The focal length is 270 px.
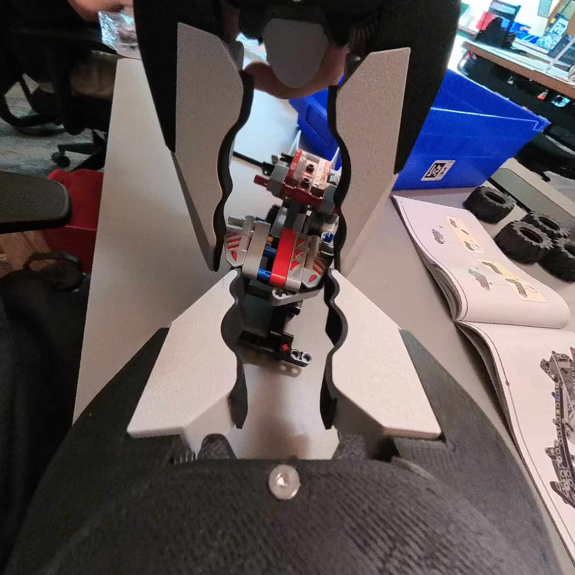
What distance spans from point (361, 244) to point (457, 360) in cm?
15.0

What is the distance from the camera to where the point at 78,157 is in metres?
1.429

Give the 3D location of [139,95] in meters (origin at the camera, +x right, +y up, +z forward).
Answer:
(-0.207, 0.266, 0.377)

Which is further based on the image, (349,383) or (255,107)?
(255,107)

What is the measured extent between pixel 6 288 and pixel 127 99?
28.4cm

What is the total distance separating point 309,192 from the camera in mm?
155

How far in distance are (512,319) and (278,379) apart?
0.232 meters

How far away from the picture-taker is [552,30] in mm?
3727

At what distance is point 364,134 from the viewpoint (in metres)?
0.107

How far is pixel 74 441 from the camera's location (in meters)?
0.058

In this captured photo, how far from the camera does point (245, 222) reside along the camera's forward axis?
0.153 m

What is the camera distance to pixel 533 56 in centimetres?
319.7

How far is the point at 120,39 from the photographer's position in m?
0.492

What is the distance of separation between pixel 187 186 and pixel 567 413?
303mm

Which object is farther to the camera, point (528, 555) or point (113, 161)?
point (113, 161)

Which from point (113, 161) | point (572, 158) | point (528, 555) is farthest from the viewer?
point (572, 158)

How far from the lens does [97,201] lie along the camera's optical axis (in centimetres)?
100.2

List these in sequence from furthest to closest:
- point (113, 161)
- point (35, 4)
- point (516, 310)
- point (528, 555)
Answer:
point (35, 4) → point (113, 161) → point (516, 310) → point (528, 555)

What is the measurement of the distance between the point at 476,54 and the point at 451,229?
82.36 inches

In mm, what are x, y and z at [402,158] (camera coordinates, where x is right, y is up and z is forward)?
(47, 53, 112)

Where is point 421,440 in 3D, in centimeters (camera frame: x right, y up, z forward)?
(3.0, -3.5, 6.0)

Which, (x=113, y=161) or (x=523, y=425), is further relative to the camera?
(x=113, y=161)

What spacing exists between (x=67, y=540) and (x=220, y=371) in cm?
4.1
